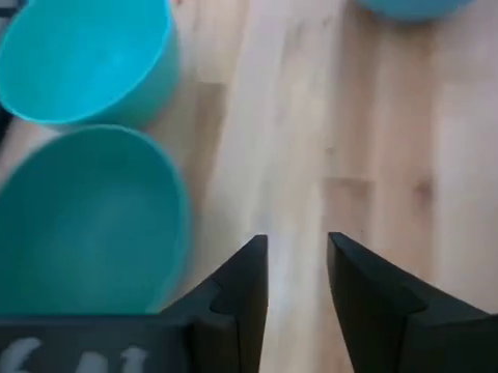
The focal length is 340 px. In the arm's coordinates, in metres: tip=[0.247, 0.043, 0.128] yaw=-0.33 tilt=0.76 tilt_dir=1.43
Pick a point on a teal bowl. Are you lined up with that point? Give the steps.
Teal bowl: pixel (87, 67)
Spot straight below the gripper: (314, 291)
Offset right in the image ≈ -0.202 m
Offset up in the image ≈ 0.206 m
Image right, in the arm's axes = (cos(yaw), sin(yaw)) = (cos(-0.33), sin(-0.33)) = (0.946, -0.324)
Image up, in the arm's axes = (-sin(yaw), cos(yaw)) = (0.324, 0.946)
Move = offset right × image right + offset up × image up = -0.202 × (0.946, -0.324) + 0.206 × (0.324, 0.946) = (-0.124, 0.260) m
New position = tip + move = (0.247, 0.043) + (-0.124, 0.260) = (0.123, 0.303) m
Length of the move = √((-0.124)² + 0.260²) = 0.288 m
Lined up (within 0.02 m)? 0.288 ≥ 0.02, so no
